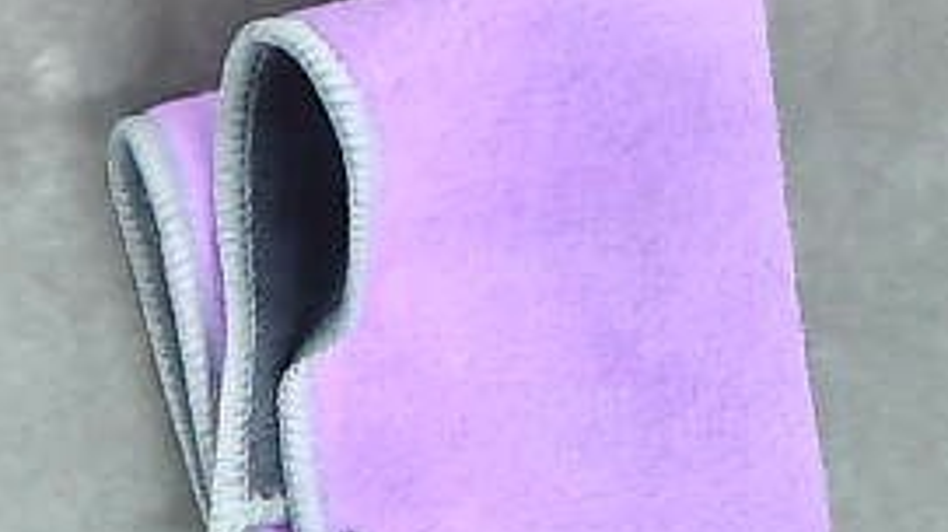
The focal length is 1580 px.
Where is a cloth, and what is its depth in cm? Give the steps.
Location: (460, 250)
Edges: (155, 350), (793, 268)
Size in pixels = √((793 - 155)² + (350 - 268)²) = 643 px
Actual size ≈ 13.3 cm
Distance = focal length · actual size / size in pixels = 1580 · 13.3 / 643 = 32.7 cm
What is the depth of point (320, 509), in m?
0.29
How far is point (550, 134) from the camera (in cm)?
29.5
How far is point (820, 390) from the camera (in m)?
0.34
